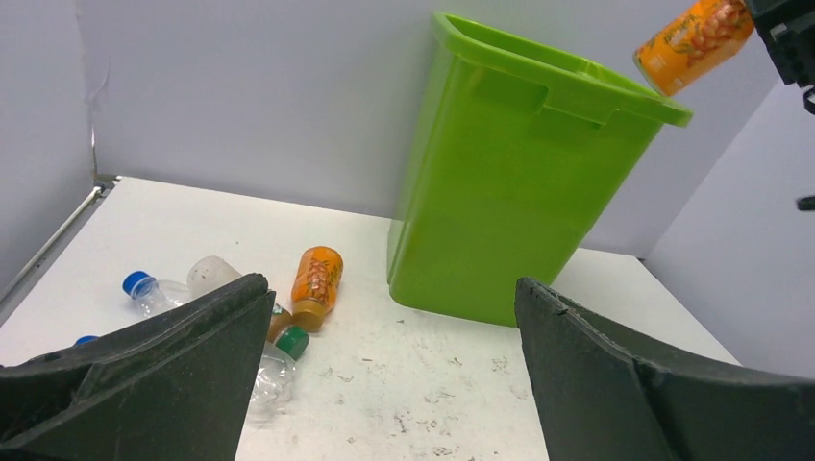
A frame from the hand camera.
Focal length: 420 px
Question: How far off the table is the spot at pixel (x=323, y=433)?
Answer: 0.000 metres.

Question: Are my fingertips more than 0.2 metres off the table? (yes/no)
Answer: Yes.

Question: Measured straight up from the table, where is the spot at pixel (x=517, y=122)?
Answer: 0.311 metres.

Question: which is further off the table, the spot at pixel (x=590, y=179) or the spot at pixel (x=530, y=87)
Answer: The spot at pixel (x=530, y=87).

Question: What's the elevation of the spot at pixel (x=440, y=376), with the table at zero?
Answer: 0.000 metres.

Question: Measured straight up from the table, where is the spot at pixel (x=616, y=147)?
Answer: 0.315 metres.

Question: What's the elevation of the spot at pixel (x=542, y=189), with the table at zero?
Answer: 0.241 metres.

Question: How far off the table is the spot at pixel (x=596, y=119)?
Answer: 0.341 metres.

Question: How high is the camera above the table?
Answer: 0.419 metres.

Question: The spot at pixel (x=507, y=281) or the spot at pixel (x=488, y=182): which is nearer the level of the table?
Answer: The spot at pixel (x=507, y=281).

